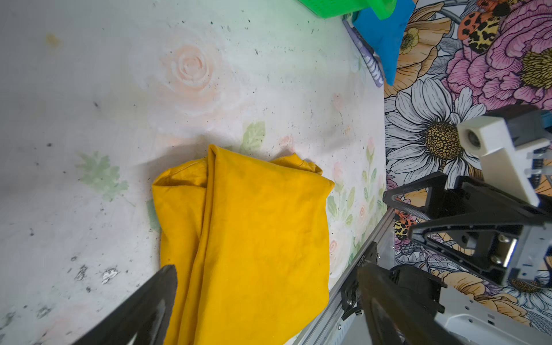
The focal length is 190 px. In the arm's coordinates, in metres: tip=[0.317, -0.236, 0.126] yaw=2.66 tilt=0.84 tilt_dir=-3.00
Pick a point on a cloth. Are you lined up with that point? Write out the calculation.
Cloth: at (240, 209)
Where the gripper would land, going straight down: (191, 229)
Gap right in the picture ~ 0.042 m
Gap up in the picture ~ 0.012 m
Picture right, in the arm's axes = (cos(yaw), sin(yaw)) = (cos(2.66), sin(2.66)) = (-0.886, 0.463)
Picture up, in the arm's axes = (-sin(yaw), cos(yaw)) = (-0.463, -0.886)
Move = gap right * picture right + gap up * picture up = 0.042 * (-0.886, 0.463) + 0.012 * (-0.463, -0.886) = (-0.043, 0.009) m
Goal = tip + move = (0.317, -0.236) + (-0.043, 0.009) = (0.274, -0.227) m
Distance to move = sqrt((-0.043)**2 + 0.009**2) = 0.044 m
Lined up (within 0.02 m)? 0.044 >= 0.02, so no
